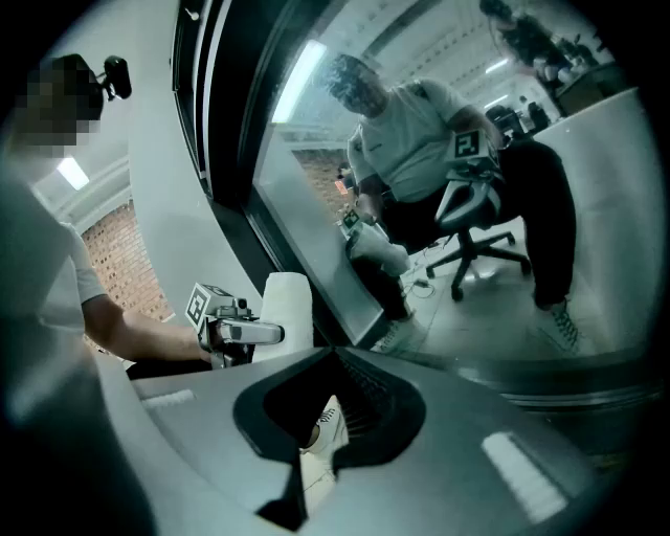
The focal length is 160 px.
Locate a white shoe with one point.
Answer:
(324, 428)

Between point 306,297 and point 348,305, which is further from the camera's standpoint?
point 348,305

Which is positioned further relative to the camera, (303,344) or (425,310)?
(425,310)

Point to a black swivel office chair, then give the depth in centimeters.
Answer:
(473,249), 73.6 centimeters

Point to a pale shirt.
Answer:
[419, 136]

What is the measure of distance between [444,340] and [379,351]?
281 mm

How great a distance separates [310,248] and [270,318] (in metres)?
0.478

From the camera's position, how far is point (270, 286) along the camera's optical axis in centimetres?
21.9

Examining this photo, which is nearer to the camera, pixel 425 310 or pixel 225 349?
pixel 225 349

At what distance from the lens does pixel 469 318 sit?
1.759 ft

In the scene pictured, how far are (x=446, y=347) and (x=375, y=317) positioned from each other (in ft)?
1.207

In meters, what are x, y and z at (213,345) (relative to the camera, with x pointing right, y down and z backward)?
(-0.197, 0.122, -0.202)

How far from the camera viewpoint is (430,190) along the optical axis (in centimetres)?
46.3

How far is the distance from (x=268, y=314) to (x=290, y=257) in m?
0.411

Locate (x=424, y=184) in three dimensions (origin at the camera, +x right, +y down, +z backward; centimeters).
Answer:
(30.4, -29.3, -46.3)

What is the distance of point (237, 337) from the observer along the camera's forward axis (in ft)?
0.646

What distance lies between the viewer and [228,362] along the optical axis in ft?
0.668

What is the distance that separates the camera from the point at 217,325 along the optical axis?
0.205 meters

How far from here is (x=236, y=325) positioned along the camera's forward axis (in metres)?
0.200

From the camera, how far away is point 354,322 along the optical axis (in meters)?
0.705
